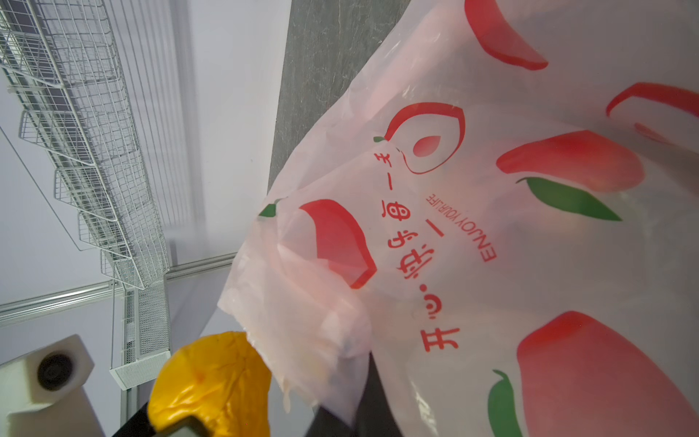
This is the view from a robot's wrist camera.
[request] Between the spot at pixel (328, 411) and the spot at pixel (74, 345), which is nearer the lens? Tell me briefly.
[reply] Going with the spot at pixel (328, 411).
[request] Can you tell how far the spot at pixel (107, 322) is from the camera, in centimetres? Tell me briefly.
[reply] Around 68.0cm.
[request] the spot at pixel (149, 363) further than 41cm from cam
Yes or no?
[reply] Yes
[request] the depth at the spot at pixel (276, 141), in centimetres? Tell me briefly.
[reply] Estimated at 60.0cm.
[request] Where along the depth axis is the spot at pixel (256, 103), counting from the camera, in centimetres? Tell me briefly.
[reply] Approximately 57.0cm.
[request] Does the spot at pixel (201, 80) lie beyond 70cm of the camera? Yes or no?
[reply] No
